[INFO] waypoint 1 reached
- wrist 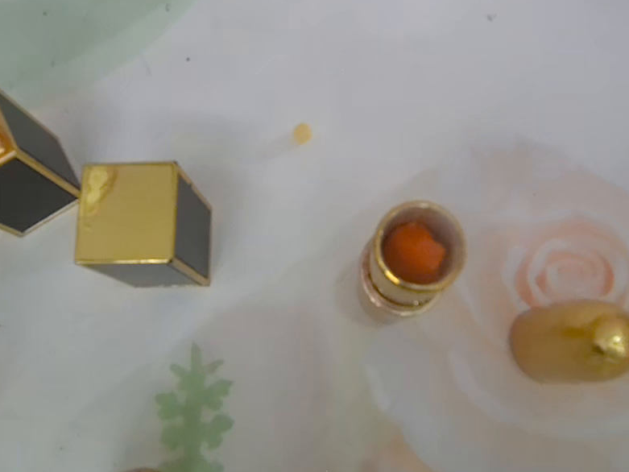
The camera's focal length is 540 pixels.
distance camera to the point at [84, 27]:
176 millimeters
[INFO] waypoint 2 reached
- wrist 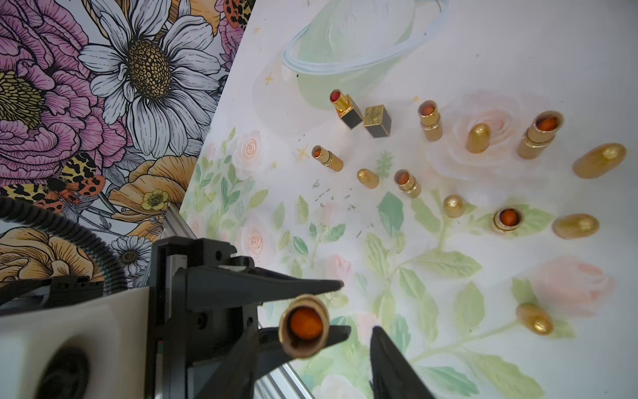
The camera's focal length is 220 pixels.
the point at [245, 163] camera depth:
458 millimeters
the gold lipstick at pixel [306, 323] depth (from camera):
81 millimeters
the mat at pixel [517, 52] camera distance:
231 millimeters
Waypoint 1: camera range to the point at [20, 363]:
156 millimeters
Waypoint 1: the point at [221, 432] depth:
150 millimeters
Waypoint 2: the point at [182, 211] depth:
578 millimeters
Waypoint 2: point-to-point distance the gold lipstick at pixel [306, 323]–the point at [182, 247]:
96 millimeters
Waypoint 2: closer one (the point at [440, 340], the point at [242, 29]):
the point at [440, 340]
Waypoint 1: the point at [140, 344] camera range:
156 millimeters
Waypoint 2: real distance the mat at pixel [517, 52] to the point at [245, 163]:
422 millimeters
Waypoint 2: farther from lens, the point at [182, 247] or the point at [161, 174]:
the point at [161, 174]
